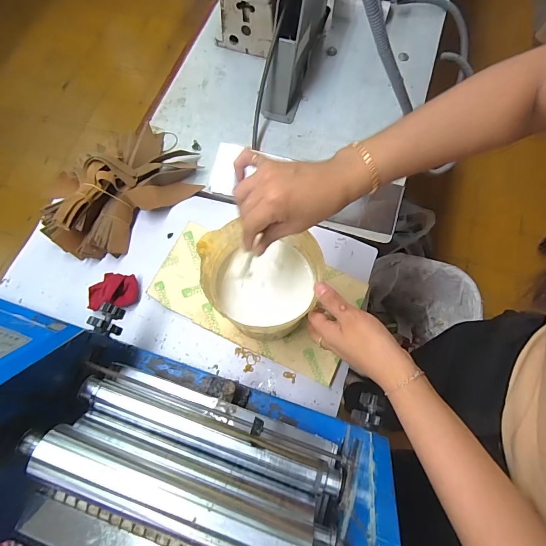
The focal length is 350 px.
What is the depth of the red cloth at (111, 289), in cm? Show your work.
Opposite edges: (88, 292), (140, 292)
Real size ≈ 8.2 cm
Size in the image = 140 − 88 = 52 px
Distance from the camera = focal length × real size ÷ size in the image = 350 × 8.2 ÷ 52 = 55.2 cm
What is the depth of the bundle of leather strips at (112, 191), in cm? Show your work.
Opposite edges: (70, 254), (193, 151)
Real size ≈ 26.8 cm
Size in the image = √((193 − 70)² + (254 − 151)²) = 160 px
Distance from the camera = focal length × real size ÷ size in the image = 350 × 26.8 ÷ 160 = 58.6 cm
